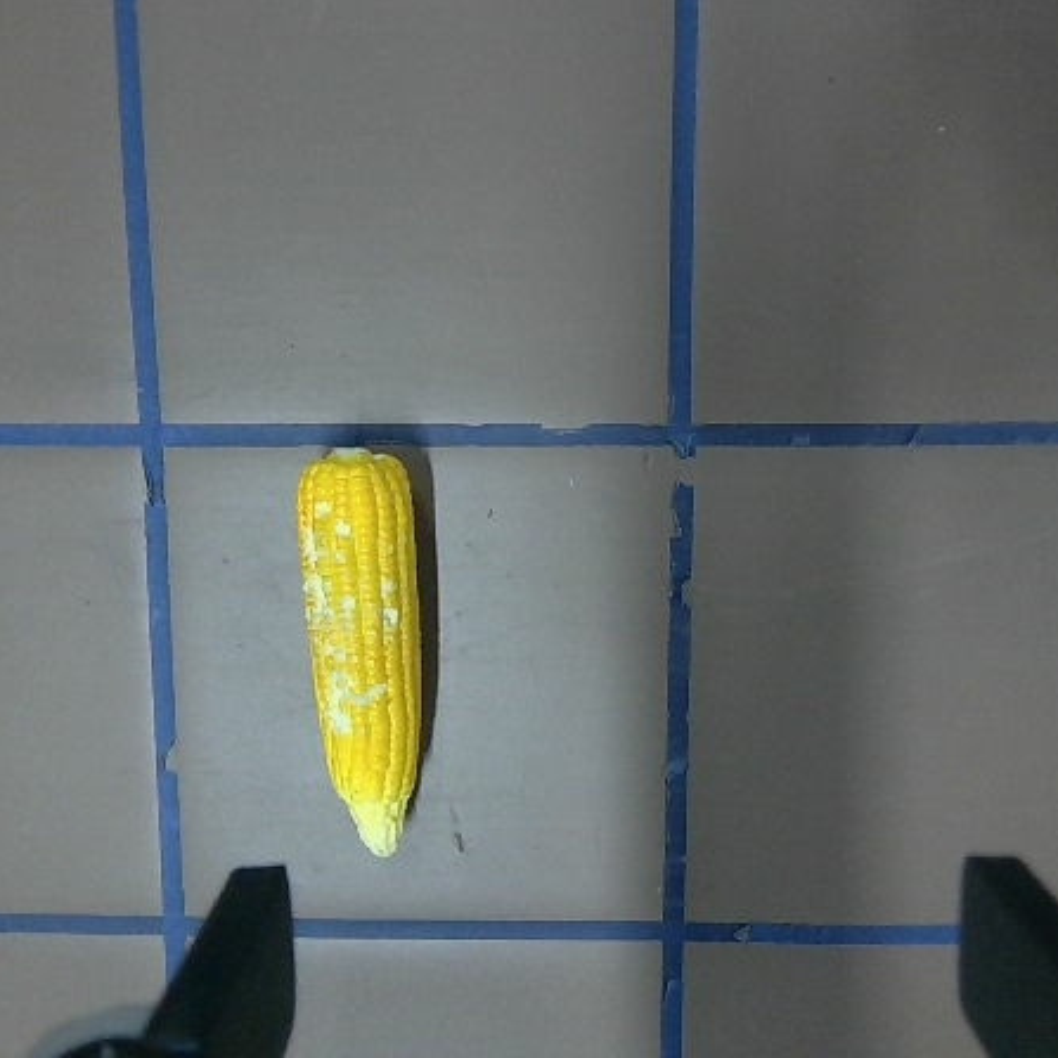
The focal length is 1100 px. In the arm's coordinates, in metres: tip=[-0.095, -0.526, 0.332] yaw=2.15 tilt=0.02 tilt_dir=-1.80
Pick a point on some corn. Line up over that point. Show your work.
Corn: pixel (353, 491)
Where the gripper would land: (575, 546)
Offset right in the image ≈ -0.090 m
Offset up in the image ≈ 0.032 m
Image right, in the arm's axes = (cos(yaw), sin(yaw)) = (cos(2.15), sin(2.15)) = (-0.547, 0.837)
Image up, in the arm's axes = (-sin(yaw), cos(yaw)) = (-0.837, -0.547)
Move = offset right × image right + offset up × image up = -0.090 × (-0.547, 0.837) + 0.032 × (-0.837, -0.547) = (0.022, -0.093) m
Goal = tip + move = (-0.095, -0.526) + (0.022, -0.093) = (-0.073, -0.619) m
Length of the move = √(0.022² + (-0.093)²) = 0.096 m
Lined up already (within 0.02 m)? 0.096 ≥ 0.02, so no
